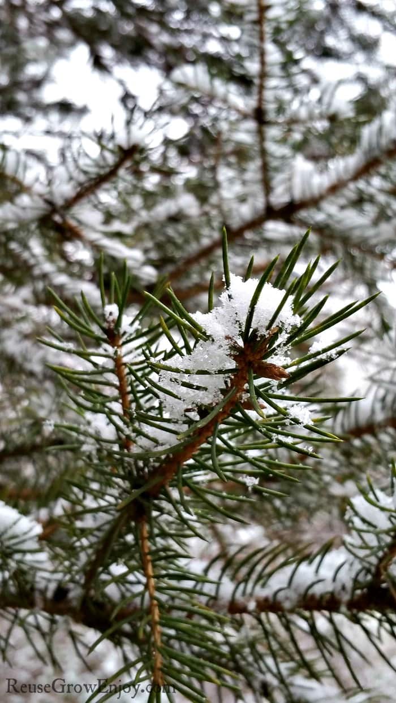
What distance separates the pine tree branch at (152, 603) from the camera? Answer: ~18.5 cm.
